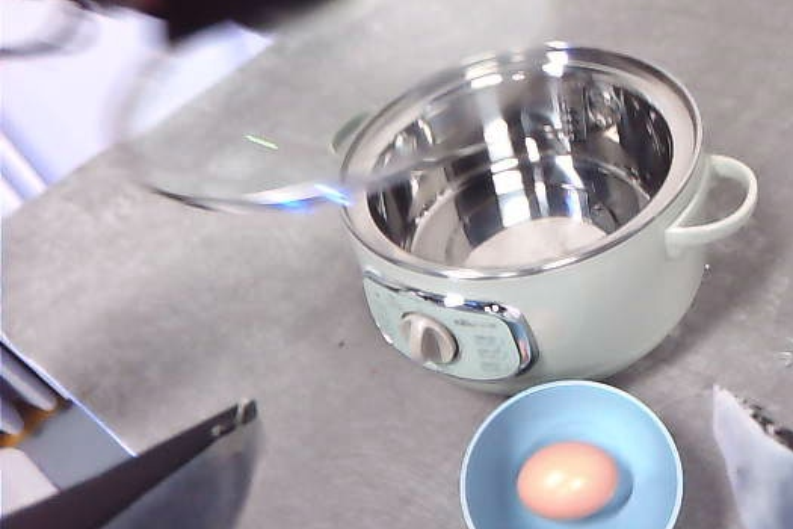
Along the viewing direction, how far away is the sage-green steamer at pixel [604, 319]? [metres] 0.398 metres.
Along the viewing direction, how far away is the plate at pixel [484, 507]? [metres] 0.387 metres.
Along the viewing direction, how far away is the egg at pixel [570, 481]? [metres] 0.383 metres.
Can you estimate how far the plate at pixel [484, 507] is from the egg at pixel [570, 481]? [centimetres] 5.1 centimetres.
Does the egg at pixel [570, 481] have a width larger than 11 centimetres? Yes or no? No.
